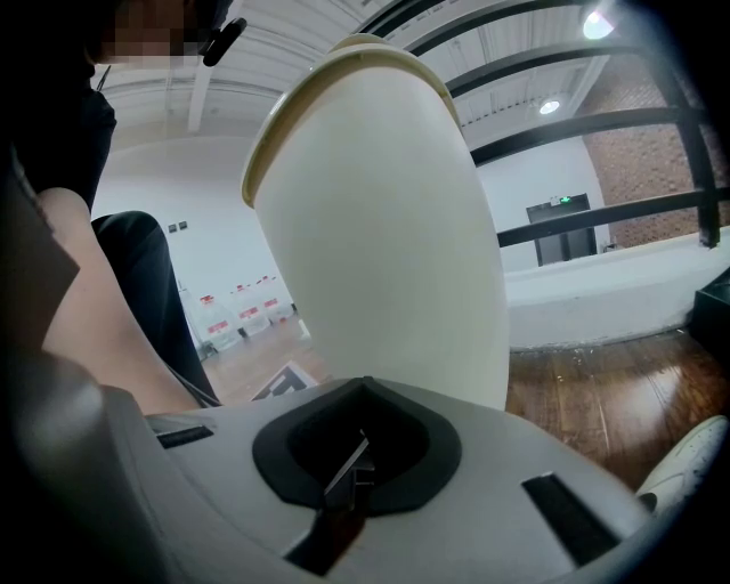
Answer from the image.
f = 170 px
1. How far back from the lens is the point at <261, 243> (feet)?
Looks like 7.0 feet.
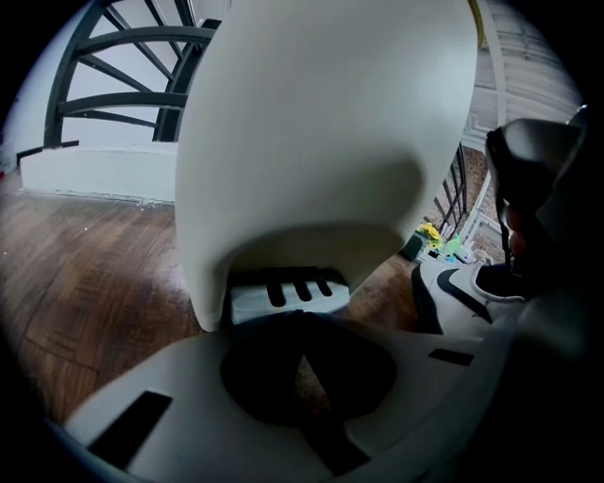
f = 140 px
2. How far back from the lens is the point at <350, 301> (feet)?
Looks like 0.7 feet.
